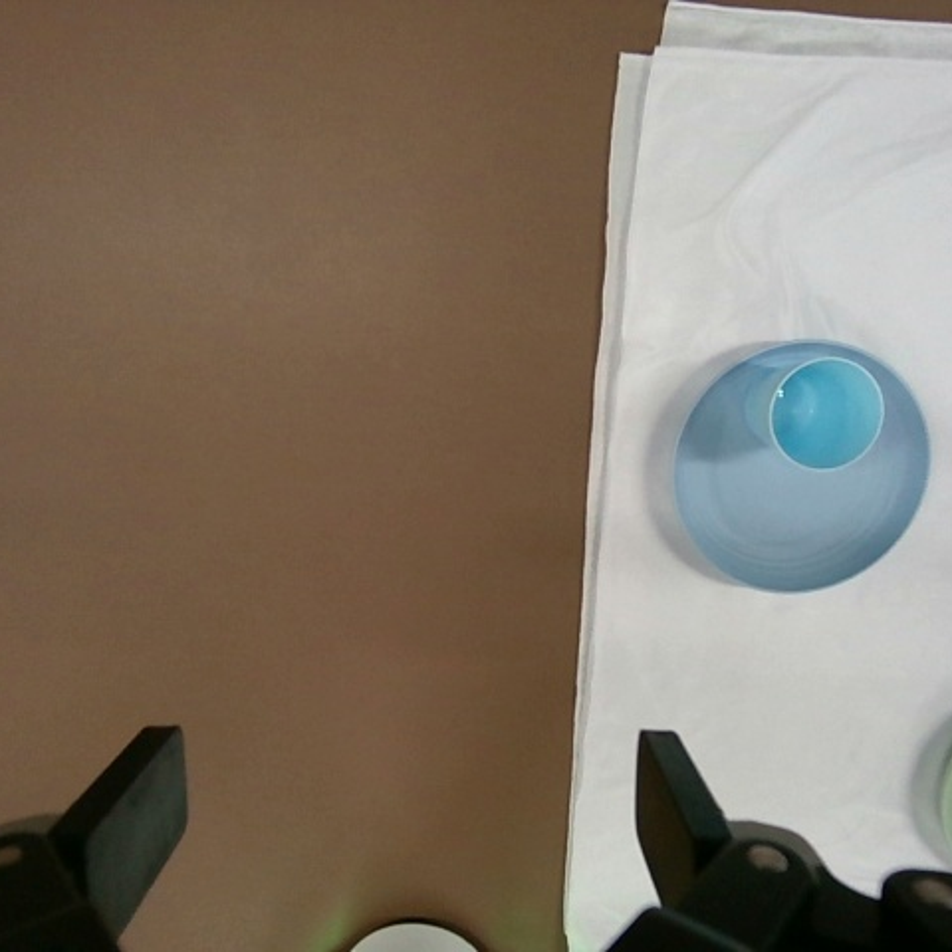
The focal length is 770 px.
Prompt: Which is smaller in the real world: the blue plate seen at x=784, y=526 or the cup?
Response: the cup

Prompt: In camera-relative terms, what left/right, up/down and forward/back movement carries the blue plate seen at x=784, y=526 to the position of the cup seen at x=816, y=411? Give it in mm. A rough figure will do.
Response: 7 mm to the right, 89 mm up and 40 mm back

